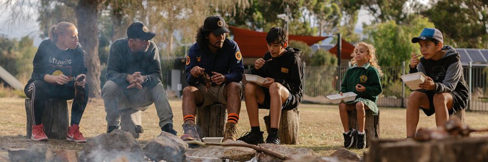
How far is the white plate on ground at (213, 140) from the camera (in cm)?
464.5
